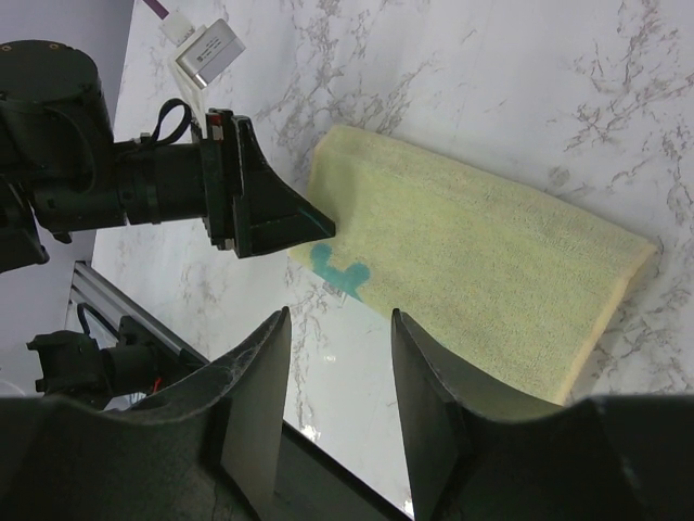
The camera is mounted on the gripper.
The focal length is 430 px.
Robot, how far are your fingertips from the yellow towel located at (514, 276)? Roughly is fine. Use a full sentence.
From the end effector fingertips to the yellow towel it is 7 inches.
